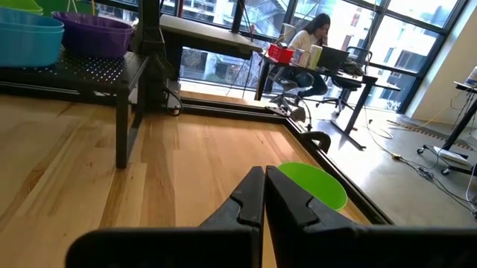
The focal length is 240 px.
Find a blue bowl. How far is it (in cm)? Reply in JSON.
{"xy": [28, 48], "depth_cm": 28.0}
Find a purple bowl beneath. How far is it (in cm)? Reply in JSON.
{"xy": [88, 42], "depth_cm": 38.4}
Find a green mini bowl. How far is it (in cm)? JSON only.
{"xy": [315, 181], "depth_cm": 42.8}
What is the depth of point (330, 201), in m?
0.40
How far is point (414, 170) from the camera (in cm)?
281.8
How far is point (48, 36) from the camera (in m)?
0.29
